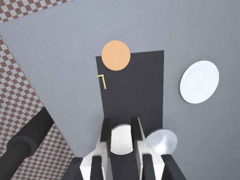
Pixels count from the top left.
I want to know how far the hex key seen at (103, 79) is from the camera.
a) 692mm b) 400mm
b

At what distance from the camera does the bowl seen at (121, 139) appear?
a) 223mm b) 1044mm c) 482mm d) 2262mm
c

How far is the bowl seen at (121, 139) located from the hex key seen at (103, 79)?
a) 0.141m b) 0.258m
b

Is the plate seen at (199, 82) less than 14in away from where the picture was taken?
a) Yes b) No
b

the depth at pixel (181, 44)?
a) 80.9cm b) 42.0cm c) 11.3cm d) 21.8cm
b

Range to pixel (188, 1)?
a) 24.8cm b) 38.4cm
b

